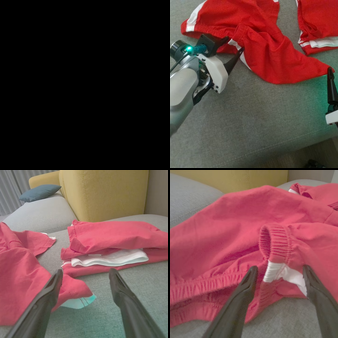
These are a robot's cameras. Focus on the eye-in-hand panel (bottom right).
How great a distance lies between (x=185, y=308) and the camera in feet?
0.393

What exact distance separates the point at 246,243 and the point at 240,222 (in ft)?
0.104

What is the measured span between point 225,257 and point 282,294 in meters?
0.076

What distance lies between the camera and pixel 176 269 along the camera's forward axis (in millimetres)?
120

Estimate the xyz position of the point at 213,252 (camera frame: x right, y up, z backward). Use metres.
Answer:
(-0.044, 0.001, -0.142)

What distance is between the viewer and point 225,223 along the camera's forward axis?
5.96 inches

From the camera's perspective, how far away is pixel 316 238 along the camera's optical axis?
101mm

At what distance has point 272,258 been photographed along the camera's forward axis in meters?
0.091

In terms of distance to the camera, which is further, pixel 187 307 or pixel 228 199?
pixel 228 199

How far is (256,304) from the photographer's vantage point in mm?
108

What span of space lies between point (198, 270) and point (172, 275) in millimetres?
22

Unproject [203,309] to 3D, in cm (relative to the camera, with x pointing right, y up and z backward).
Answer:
(-4.7, -5.3, -11.7)

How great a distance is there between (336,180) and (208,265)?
83.9cm

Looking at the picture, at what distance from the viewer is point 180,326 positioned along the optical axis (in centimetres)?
13.0

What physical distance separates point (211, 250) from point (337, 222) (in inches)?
5.92

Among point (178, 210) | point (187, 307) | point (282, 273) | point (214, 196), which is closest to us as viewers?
point (282, 273)

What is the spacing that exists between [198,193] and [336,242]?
20.35 inches

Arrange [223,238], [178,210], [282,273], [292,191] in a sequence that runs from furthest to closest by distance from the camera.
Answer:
[178,210], [292,191], [223,238], [282,273]

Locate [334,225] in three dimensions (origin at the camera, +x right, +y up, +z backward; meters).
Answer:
(0.096, 0.035, -0.122)

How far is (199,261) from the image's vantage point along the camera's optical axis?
5.33 inches

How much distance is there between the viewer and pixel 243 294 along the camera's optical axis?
2.99 inches

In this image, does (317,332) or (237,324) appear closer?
(237,324)
